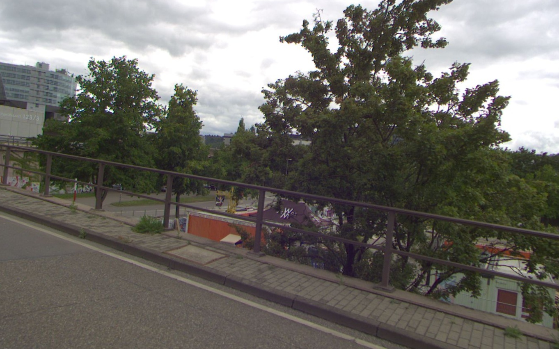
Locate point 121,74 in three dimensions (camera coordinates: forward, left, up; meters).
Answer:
(30.21, 11.83, 7.17)

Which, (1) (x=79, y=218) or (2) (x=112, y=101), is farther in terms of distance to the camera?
(2) (x=112, y=101)

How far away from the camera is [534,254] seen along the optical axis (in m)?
6.87

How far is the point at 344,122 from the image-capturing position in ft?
18.6

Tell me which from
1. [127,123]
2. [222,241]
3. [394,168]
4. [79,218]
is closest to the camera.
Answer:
[394,168]

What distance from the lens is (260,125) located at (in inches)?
423

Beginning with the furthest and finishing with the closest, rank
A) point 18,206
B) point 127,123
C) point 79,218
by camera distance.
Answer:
point 127,123 > point 18,206 > point 79,218

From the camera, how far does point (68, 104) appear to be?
31.9 m

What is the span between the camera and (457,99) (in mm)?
6616

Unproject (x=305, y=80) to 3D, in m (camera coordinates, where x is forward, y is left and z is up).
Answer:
(8.48, -0.55, 1.91)

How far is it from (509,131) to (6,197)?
1024 cm

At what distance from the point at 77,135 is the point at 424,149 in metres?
28.3

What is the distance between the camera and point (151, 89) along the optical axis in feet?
109

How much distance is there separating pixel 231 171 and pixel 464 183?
37.8 metres

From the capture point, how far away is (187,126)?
36.3 m

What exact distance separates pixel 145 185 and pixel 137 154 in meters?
2.32

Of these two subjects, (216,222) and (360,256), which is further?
(216,222)

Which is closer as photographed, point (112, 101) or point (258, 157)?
point (258, 157)

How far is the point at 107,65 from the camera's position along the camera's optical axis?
32489 millimetres

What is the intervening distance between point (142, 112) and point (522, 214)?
31090 millimetres

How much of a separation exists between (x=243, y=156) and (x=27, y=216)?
473cm

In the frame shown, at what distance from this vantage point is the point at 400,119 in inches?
222

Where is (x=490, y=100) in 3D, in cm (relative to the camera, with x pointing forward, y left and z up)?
(620, -323, 110)
